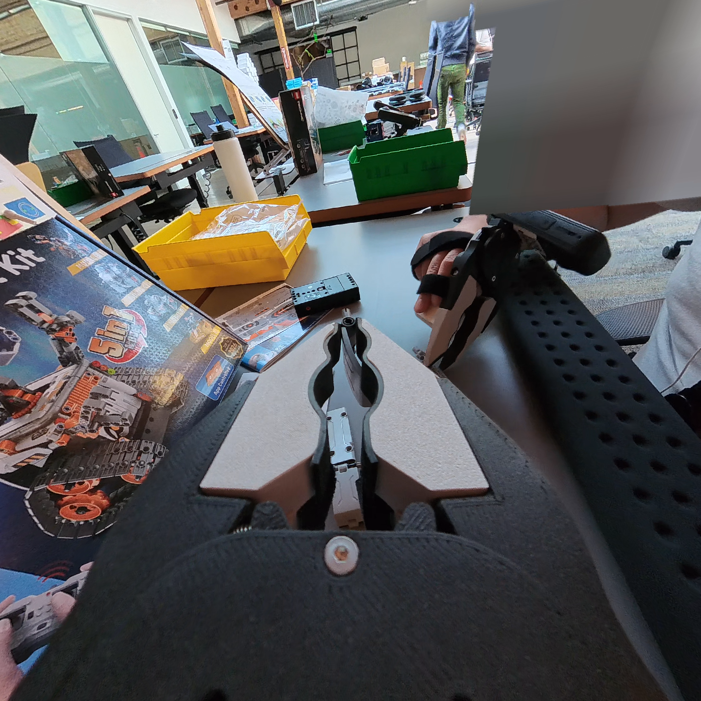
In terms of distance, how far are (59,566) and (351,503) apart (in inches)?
7.46

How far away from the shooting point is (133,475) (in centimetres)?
23.3

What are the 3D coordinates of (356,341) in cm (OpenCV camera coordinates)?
(0.3, -0.4, 13.0)

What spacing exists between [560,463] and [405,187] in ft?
2.447

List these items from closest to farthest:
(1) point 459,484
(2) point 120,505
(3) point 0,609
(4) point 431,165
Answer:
(1) point 459,484, (3) point 0,609, (2) point 120,505, (4) point 431,165

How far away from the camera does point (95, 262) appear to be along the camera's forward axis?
0.960 feet

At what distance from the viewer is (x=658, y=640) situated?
0.160 metres

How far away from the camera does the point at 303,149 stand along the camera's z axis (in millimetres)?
1133

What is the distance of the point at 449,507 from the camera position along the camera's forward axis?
61mm

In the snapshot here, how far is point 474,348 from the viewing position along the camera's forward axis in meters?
0.360

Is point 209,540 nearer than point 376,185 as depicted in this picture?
Yes

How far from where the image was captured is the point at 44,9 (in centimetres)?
362.5

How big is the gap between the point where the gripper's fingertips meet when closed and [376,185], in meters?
0.754

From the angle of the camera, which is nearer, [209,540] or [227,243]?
[209,540]

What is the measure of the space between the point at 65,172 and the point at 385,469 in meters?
5.470

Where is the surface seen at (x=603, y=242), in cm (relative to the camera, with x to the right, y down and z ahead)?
(20.3, -8.6, 23.5)

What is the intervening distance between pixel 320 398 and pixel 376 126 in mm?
1382

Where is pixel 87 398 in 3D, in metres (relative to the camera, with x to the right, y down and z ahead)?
(-0.210, 0.038, 0.235)

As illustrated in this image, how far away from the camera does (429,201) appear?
0.771 metres

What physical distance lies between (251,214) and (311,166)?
2.273ft

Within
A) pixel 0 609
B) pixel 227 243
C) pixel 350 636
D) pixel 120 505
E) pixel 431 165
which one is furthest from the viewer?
pixel 431 165

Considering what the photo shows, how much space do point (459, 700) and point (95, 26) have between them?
23.456 feet

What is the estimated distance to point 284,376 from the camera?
0.320 feet

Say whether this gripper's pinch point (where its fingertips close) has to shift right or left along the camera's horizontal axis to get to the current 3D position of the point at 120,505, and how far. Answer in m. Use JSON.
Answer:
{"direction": "left", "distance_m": 0.171}

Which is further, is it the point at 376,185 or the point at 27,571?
the point at 376,185

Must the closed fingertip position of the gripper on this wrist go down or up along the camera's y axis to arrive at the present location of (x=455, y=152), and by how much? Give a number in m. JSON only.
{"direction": "up", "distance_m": 0.462}

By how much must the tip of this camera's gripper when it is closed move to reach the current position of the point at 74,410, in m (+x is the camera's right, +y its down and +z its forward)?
(-0.211, 0.060, 0.073)
